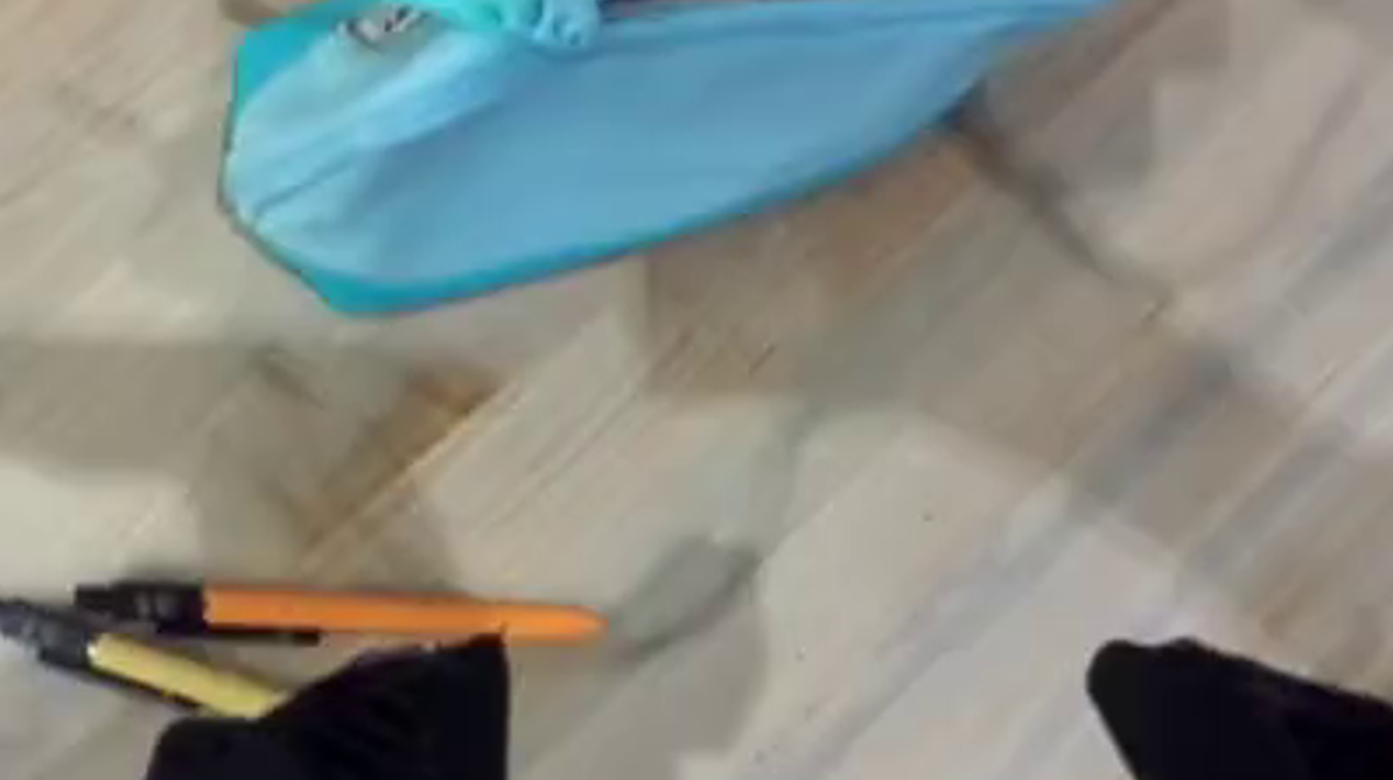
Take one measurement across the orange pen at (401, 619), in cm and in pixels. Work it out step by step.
True size ~ 14.4 cm
Edge pixels: (74, 603), (599, 630)
Size in the image = sqrt((599 - 74)**2 + (630 - 603)**2) = 526 px
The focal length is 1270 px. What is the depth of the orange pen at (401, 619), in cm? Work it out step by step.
Depth = focal length * true size / size in the image = 1270 * 14.4 / 526 = 34.8 cm
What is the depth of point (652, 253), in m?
0.38
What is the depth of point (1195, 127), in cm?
42.4
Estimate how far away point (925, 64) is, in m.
0.31
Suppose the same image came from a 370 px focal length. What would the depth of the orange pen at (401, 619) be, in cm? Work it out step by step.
Depth = focal length * true size / size in the image = 370 * 14.4 / 526 = 10.1 cm
